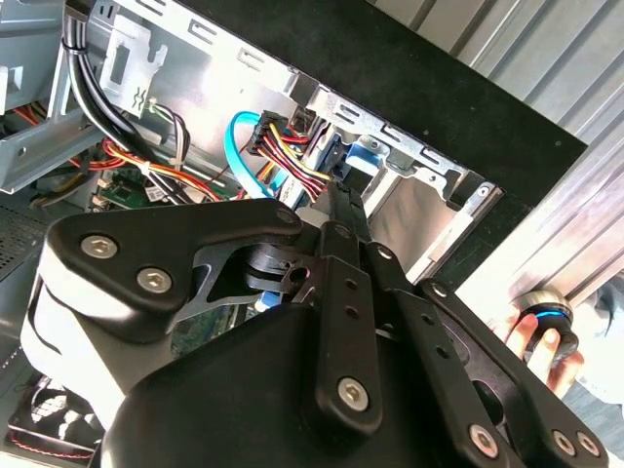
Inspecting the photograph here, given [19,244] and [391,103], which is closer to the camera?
[391,103]

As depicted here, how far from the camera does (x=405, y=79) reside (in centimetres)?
15.9

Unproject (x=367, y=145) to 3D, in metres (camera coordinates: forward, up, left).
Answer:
(0.190, 0.042, -0.027)

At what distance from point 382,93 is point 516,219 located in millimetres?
93

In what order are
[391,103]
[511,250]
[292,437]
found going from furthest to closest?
[511,250] → [391,103] → [292,437]

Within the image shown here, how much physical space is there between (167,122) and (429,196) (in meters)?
0.233

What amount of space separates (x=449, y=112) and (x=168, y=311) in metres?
0.143

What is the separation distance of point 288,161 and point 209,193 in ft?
0.369

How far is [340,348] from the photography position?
0.239 feet

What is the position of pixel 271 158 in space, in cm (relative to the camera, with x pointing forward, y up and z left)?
(20.1, 3.8, 2.1)

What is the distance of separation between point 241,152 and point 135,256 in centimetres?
29.5

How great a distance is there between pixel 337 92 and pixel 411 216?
161 mm

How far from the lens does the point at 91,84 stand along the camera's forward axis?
0.209m

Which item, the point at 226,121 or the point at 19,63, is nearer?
the point at 19,63

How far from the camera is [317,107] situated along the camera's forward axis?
17.1 cm

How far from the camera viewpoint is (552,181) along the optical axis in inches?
7.05

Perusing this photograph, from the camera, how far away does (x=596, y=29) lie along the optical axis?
0.981ft

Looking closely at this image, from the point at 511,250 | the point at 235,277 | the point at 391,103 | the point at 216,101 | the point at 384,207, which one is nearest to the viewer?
the point at 235,277

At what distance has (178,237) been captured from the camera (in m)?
0.087

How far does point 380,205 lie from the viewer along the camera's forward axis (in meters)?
0.374

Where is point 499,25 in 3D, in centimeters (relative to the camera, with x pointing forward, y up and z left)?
(29.9, 16.1, -14.8)

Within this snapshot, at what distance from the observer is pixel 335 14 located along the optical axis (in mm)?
148

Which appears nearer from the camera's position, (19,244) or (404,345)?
(404,345)
